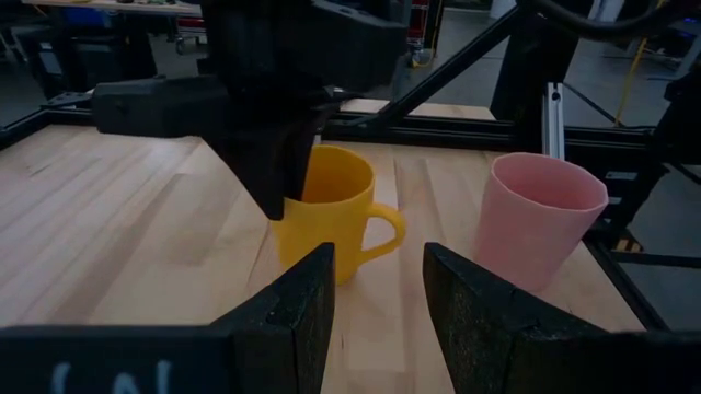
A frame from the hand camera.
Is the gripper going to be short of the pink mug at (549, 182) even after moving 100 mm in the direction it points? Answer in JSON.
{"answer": true}
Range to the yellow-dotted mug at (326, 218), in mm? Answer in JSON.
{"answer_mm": 254}
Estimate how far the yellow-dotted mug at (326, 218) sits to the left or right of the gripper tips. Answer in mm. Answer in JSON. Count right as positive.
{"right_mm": -29}
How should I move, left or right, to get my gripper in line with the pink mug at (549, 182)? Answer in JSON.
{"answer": "right"}
